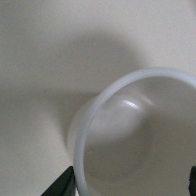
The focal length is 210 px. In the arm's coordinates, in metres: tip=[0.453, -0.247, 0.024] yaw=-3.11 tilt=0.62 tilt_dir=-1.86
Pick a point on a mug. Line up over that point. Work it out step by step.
Mug: at (152, 157)
Spot straight below the gripper: (98, 153)
Error right in the image: about 0.048 m
Error up in the image: about -0.003 m
Image right, in the arm's axes = (cos(yaw), sin(yaw)) = (cos(-3.11), sin(-3.11)) = (-1.000, -0.032)
Image up, in the arm's axes = (-sin(yaw), cos(yaw)) = (0.032, -1.000)
Move = error right * image right + error up * image up = 0.048 * (-1.000, -0.032) + (-0.003) * (0.032, -1.000) = (-0.048, 0.001) m
New position = tip + move = (0.453, -0.247) + (-0.048, 0.001) = (0.405, -0.246) m
Distance to move = sqrt((-0.048)^2 + 0.001^2) = 0.048 m
Lined up before the move (within 0.02 m)? 0.048 >= 0.02, so no
